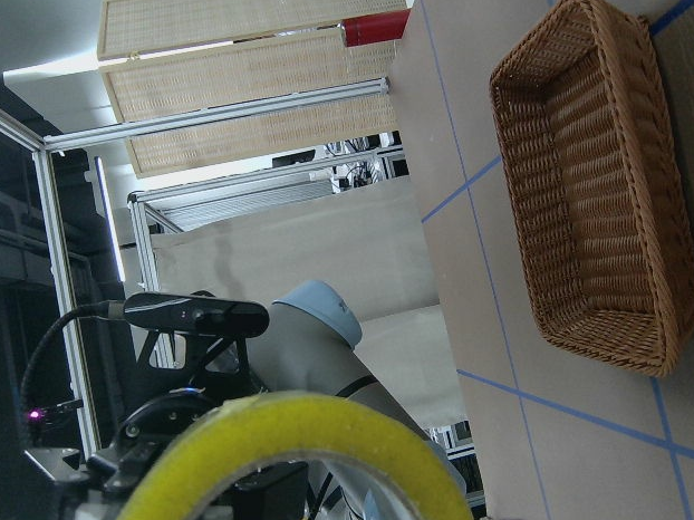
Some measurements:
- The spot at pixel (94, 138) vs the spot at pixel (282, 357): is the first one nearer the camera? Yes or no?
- No
